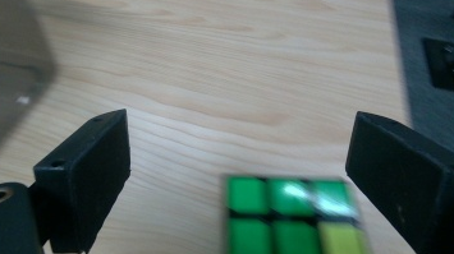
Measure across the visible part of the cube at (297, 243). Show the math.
Actual span: about 1.7 cm
Edges: (275, 243), (319, 243)
Span in pixels = 319 - 275 = 44 px
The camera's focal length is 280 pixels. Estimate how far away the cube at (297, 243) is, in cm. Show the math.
Depth = focal length * actual span / span in pixels = 280 * 1.7 / 44 = 10.8 cm
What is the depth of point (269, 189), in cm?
12.0
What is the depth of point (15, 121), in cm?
20.4
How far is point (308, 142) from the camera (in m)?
0.20
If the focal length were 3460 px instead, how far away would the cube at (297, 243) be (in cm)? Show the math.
Depth = focal length * actual span / span in pixels = 3460 * 1.7 / 44 = 133.7 cm
